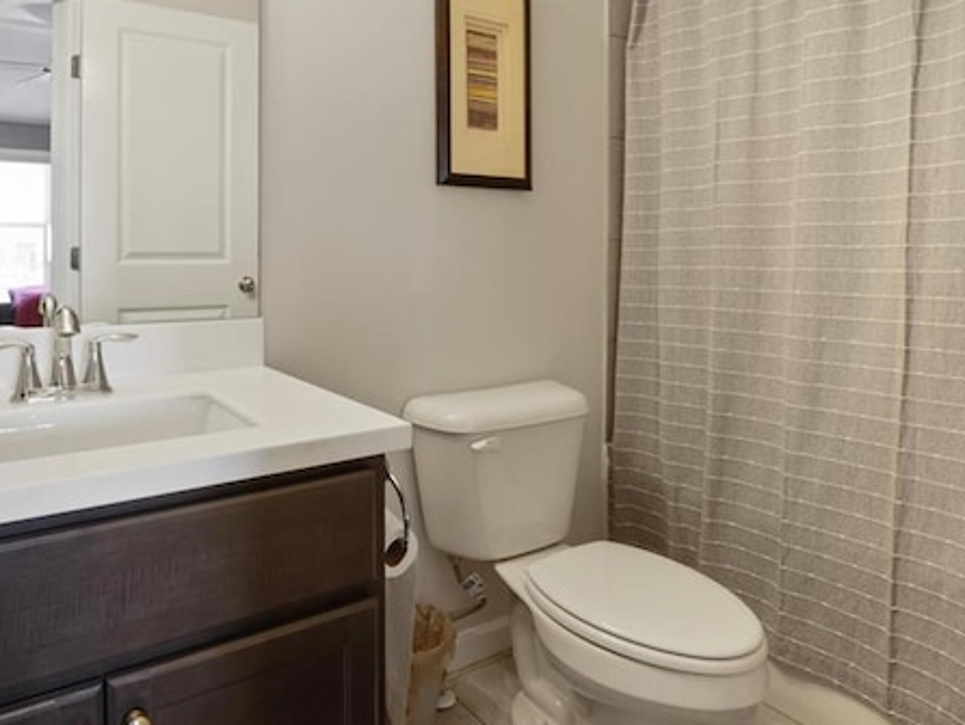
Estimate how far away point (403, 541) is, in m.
1.233
